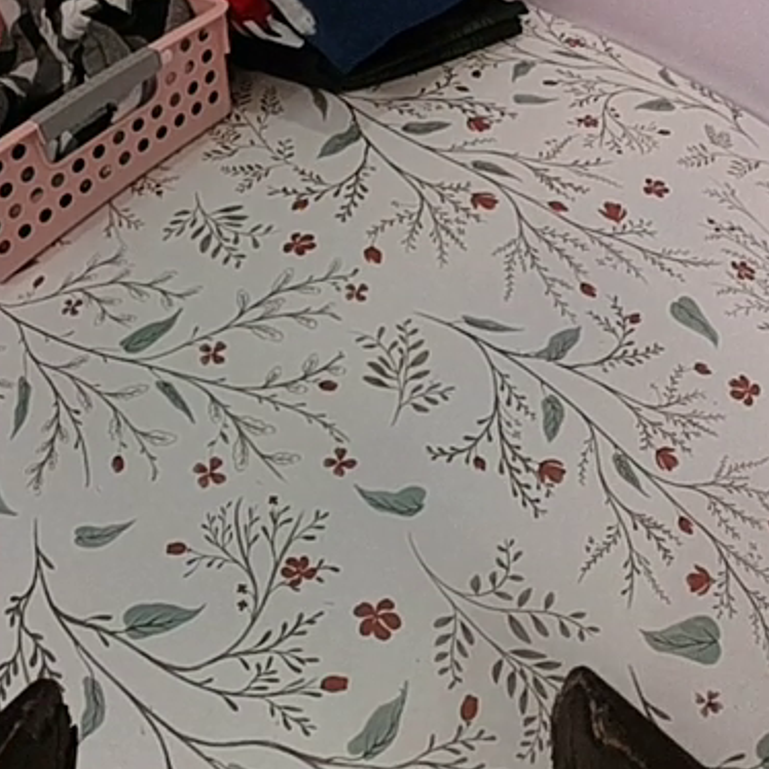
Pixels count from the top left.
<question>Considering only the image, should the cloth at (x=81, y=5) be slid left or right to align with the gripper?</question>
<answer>right</answer>
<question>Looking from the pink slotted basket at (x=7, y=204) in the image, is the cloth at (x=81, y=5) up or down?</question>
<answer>up</answer>
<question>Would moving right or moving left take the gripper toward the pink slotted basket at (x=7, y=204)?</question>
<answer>left</answer>
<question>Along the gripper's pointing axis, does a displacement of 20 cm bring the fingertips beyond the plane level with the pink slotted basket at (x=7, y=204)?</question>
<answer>no</answer>
